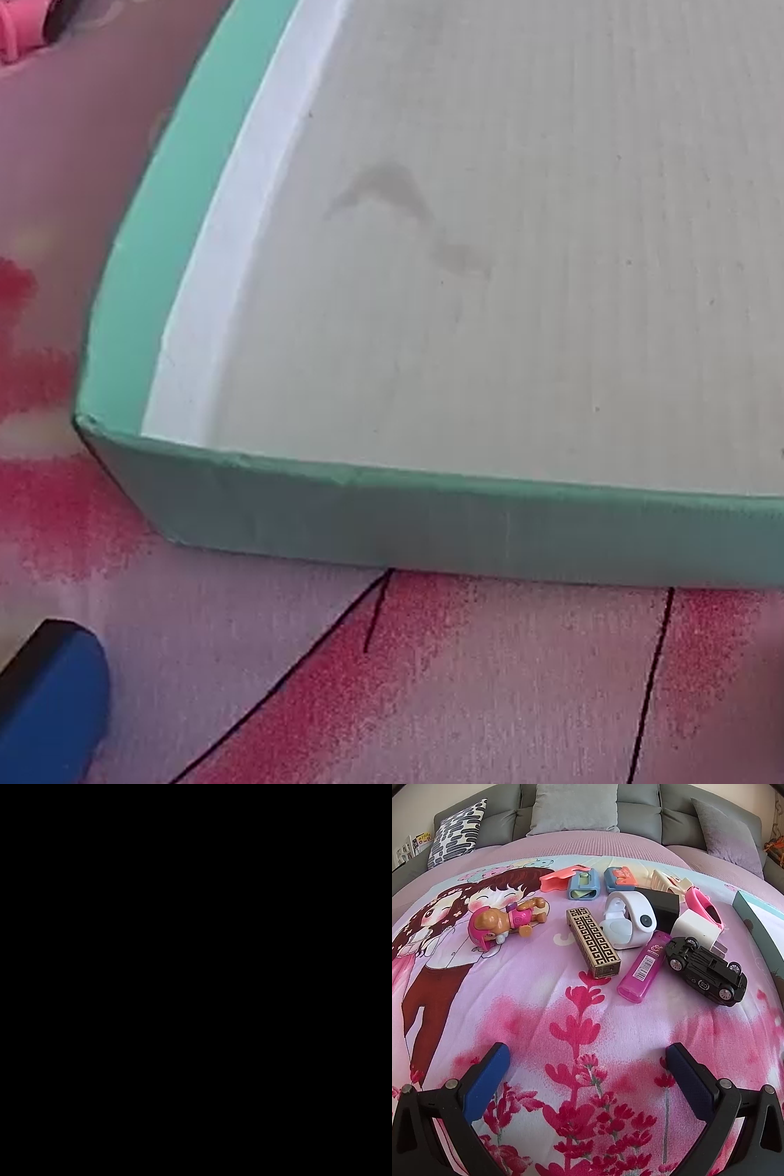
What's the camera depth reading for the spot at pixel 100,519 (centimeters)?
11.9 centimetres

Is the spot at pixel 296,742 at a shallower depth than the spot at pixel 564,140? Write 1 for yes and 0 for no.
1

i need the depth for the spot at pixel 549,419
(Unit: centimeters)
12.2 centimetres

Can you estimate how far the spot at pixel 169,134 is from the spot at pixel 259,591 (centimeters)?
6.7 centimetres

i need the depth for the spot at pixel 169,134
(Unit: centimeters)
12.2 centimetres

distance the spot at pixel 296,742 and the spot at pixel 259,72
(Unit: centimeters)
11.3 centimetres

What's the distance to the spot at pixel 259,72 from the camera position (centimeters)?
14.9 centimetres

